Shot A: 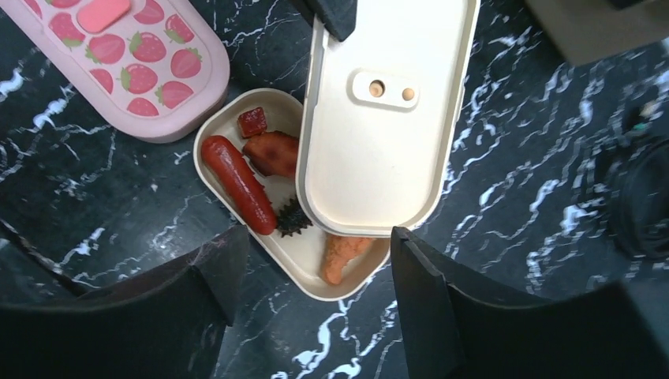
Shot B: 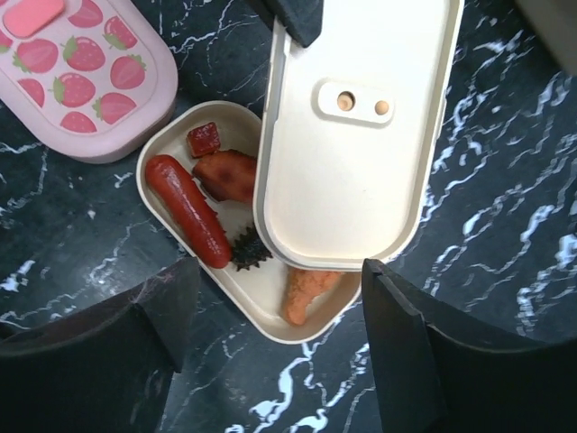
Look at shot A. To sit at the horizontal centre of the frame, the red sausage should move right.
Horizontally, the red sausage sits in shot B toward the left.
